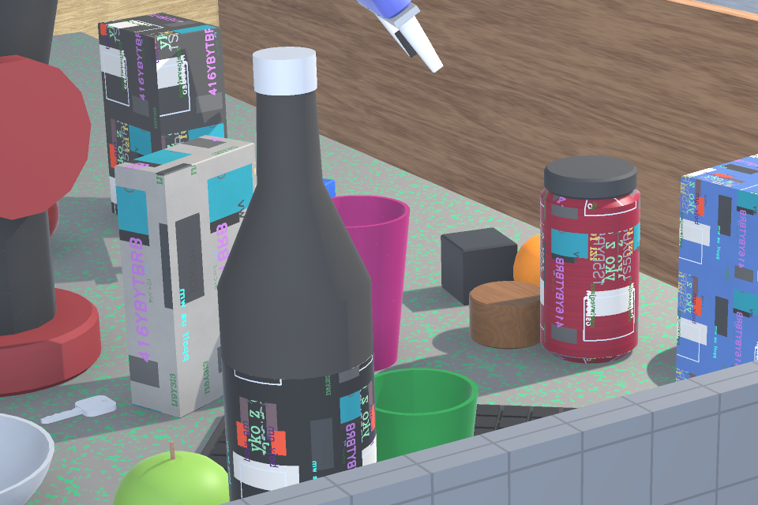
Please work out how wide the cylinder is.
Maybe 0.05 m.
Is the box at column 179, row 265 farther from the camera than the bottle, or is it the other way around?
The more distant is the box.
